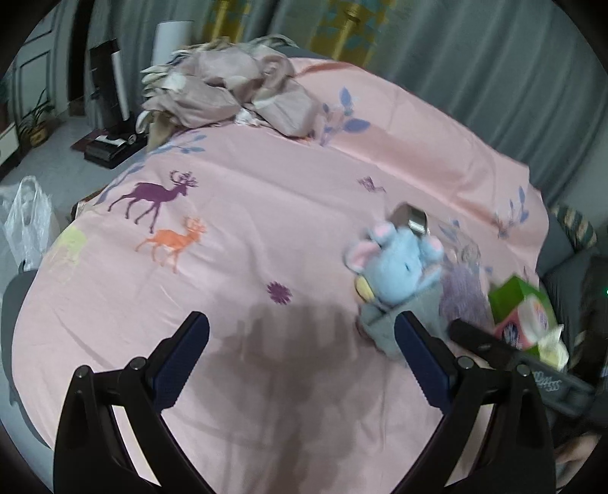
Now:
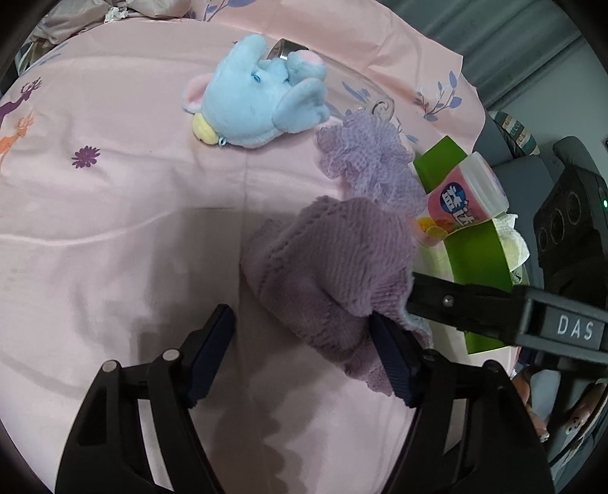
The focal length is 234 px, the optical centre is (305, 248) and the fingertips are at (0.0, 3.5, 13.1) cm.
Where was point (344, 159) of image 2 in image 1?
[453, 304]
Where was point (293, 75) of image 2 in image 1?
[424, 256]
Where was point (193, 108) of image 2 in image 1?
[355, 269]
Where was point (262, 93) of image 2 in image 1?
[410, 278]
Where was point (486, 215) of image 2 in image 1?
[530, 344]
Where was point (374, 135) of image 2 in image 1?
[467, 286]
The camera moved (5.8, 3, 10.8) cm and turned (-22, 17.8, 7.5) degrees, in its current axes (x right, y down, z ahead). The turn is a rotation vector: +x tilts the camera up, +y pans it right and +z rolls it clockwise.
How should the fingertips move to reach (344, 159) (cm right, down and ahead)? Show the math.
In image 1: (453, 304)
Lens distortion: too large to triangulate
Depth by eye ≈ 17.2 cm
Right of the camera ≈ 3.1 cm
Down from the camera ≈ -7.0 cm
Offset = (right, down, depth) - fingertips = (3.1, -7.0, 17.2) - (0.0, 3.5, 13.1) = (3.1, -10.5, 4.1) cm
Would the fingertips close on that exact spot? no
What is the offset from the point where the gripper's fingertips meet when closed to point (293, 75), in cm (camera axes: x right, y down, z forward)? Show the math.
In image 1: (424, 256)
Lens distortion: too large to triangulate
Depth by eye ≈ 13.5 cm
Right of the camera ≈ -0.8 cm
Down from the camera ≈ -12.6 cm
Offset = (right, down, depth) - fingertips = (-0.8, -12.6, 13.5) - (0.0, 3.5, 13.1) = (-0.8, -16.1, 0.4) cm
Would the fingertips close on that exact spot? no
